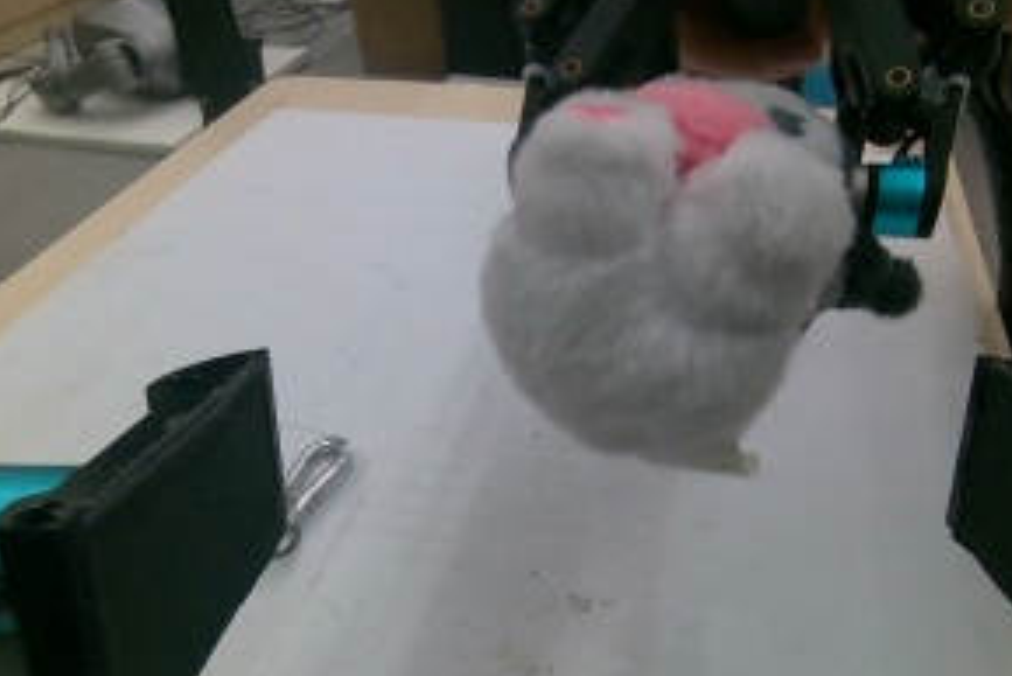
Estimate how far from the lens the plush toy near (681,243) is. That's 10 centimeters.
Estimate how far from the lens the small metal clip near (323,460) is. That's 33 centimeters.
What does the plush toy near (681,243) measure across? Best guess: 5 centimeters.
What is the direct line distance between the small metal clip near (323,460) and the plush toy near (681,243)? 26 centimeters
